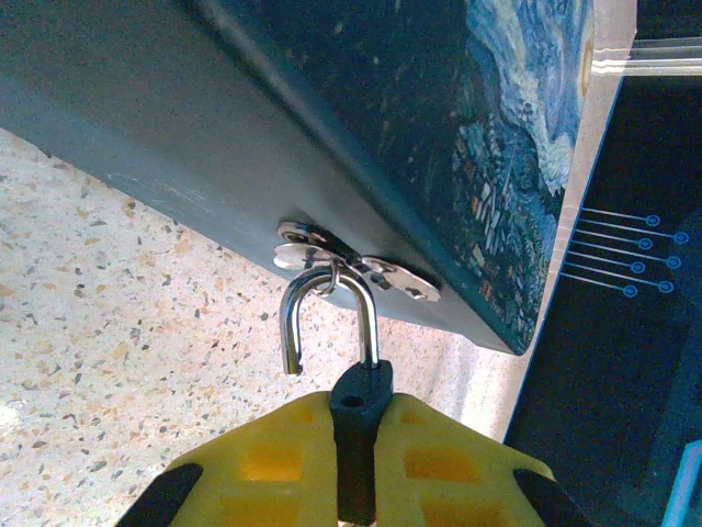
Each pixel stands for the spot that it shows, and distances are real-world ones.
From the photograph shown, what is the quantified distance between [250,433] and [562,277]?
701mm

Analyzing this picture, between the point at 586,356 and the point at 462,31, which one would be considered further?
the point at 586,356

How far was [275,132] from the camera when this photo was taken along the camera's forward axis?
0.049 metres

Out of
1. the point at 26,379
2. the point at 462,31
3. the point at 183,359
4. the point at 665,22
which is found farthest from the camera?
the point at 665,22

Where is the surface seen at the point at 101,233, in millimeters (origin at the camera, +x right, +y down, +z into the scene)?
(-66, -8, 111)

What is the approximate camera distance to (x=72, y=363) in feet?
0.374

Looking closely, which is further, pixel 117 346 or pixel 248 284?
pixel 248 284

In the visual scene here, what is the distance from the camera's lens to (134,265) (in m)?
0.120

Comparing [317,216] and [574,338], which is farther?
[574,338]

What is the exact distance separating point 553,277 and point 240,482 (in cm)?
62.0

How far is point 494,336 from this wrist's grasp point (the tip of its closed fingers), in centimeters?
4.4

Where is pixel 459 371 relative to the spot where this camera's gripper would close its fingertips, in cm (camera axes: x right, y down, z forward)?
(9.3, 6.0, 27.8)

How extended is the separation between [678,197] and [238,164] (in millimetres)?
750

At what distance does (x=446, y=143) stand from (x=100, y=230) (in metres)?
0.092

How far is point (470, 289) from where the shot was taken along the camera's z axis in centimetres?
8.8

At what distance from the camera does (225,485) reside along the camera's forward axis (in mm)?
58

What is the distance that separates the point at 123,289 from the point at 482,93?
105 mm

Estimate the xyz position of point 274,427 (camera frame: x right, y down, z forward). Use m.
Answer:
(-0.013, 0.029, 0.075)

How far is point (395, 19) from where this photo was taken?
0.174 ft

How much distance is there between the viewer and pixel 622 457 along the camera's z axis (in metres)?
0.580

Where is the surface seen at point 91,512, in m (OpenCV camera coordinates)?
(-0.079, 0.076, 0.129)

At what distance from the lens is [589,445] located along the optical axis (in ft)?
1.977

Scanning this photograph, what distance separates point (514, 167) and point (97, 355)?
0.121 metres

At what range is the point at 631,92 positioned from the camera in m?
0.688

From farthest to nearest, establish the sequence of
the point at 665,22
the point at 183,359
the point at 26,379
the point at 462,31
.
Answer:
the point at 665,22 → the point at 183,359 → the point at 26,379 → the point at 462,31

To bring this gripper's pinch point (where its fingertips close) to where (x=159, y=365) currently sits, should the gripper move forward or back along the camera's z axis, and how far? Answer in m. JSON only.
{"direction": "forward", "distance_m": 0.042}

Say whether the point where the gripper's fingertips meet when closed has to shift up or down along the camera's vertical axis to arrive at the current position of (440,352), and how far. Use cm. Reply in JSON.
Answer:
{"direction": "down", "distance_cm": 3.4}
